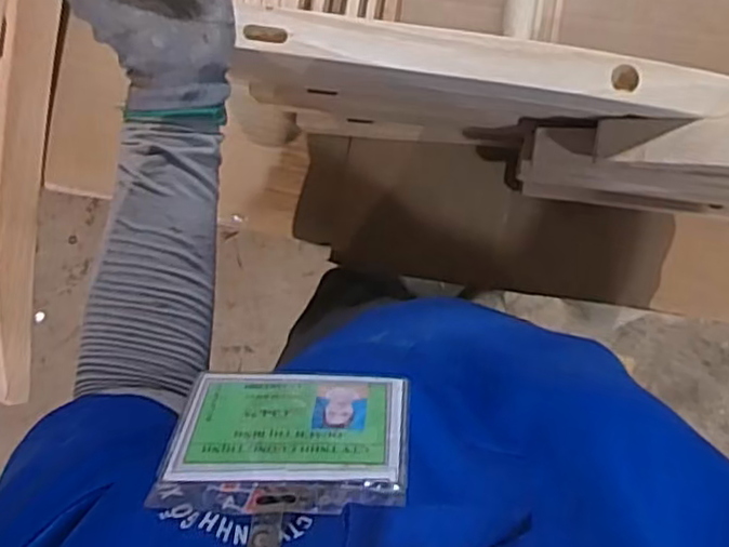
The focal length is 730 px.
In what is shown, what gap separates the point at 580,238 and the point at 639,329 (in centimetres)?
81.4

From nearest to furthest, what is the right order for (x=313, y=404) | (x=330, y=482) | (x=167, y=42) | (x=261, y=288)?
(x=330, y=482) < (x=313, y=404) < (x=167, y=42) < (x=261, y=288)

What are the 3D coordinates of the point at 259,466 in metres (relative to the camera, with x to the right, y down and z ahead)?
(-0.044, 0.080, 0.302)

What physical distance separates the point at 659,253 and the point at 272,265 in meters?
0.95

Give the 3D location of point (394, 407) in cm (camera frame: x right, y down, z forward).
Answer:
(1.3, 6.0, 32.9)

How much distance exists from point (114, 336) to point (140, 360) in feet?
0.07

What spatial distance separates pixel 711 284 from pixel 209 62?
1.662ft

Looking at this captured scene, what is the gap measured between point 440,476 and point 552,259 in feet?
1.46

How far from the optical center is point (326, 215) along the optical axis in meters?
0.74

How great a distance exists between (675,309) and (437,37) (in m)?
0.38

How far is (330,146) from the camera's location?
74.3 centimetres

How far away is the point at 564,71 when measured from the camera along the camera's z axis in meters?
0.47

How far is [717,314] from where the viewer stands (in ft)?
2.26

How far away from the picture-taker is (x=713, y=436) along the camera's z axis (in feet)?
4.64

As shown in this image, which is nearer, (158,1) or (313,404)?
(313,404)

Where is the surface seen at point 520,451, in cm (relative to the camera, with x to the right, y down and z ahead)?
(6.9, 7.9, 32.4)

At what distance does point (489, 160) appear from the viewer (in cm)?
72.0

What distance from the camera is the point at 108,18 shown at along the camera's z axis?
0.41 meters

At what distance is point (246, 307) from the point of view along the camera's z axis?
5.062 ft

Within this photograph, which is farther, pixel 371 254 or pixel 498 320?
pixel 371 254

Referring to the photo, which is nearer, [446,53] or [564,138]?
[446,53]

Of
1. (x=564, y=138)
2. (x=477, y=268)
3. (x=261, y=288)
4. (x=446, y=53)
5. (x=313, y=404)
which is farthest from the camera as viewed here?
(x=261, y=288)

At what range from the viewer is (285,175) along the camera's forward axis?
2.484ft
